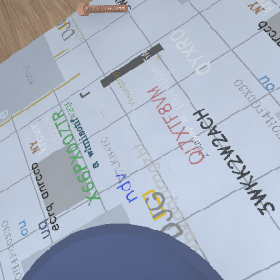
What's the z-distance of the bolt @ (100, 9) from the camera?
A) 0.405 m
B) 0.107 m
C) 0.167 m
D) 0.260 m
D)
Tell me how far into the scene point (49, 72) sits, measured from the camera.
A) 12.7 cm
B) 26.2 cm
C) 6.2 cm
B)
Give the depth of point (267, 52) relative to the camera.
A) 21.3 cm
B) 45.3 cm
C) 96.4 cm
A)
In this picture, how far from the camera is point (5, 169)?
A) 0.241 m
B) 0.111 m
A)
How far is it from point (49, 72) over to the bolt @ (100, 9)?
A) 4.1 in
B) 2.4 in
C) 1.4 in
B)
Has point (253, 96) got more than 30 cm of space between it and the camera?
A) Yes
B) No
B)
